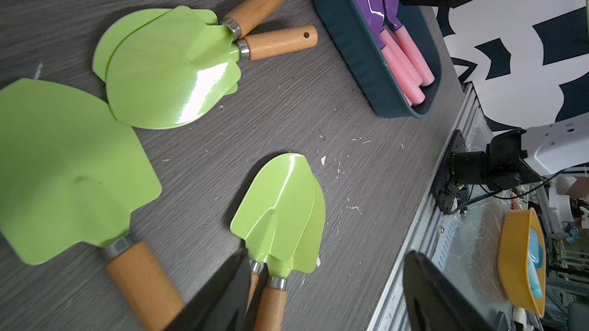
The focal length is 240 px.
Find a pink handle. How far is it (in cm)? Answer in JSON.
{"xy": [402, 37], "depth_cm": 37.4}
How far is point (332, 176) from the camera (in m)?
0.301
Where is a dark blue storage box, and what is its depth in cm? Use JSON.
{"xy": [336, 7], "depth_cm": 29.1}
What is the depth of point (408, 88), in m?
0.363
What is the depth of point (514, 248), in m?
0.609
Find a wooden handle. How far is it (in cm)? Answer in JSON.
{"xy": [142, 280], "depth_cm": 15.3}
